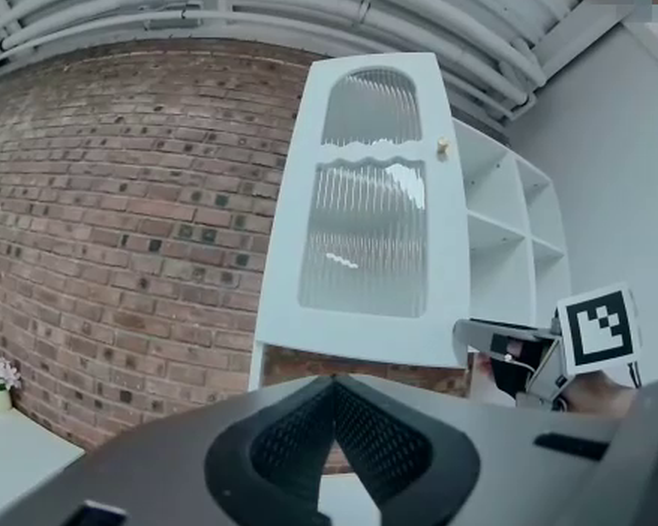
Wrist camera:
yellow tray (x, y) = Yellow tray not found
